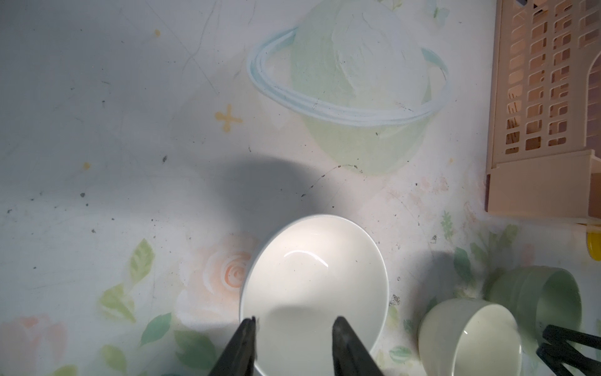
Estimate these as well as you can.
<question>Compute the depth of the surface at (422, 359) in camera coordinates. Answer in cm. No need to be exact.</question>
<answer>24 centimetres</answer>
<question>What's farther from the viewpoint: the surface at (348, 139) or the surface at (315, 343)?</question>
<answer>The surface at (348, 139)</answer>
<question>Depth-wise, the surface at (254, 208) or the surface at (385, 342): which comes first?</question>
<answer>The surface at (254, 208)</answer>
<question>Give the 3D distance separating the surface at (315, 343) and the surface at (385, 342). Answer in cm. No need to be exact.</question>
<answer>12 centimetres</answer>
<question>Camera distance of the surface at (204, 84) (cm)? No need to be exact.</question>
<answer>19 centimetres</answer>
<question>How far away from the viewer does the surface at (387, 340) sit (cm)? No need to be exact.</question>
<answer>25 centimetres</answer>
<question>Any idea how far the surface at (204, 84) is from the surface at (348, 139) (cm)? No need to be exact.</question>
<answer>15 centimetres</answer>
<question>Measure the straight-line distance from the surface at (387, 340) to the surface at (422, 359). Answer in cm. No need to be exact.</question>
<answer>4 centimetres</answer>
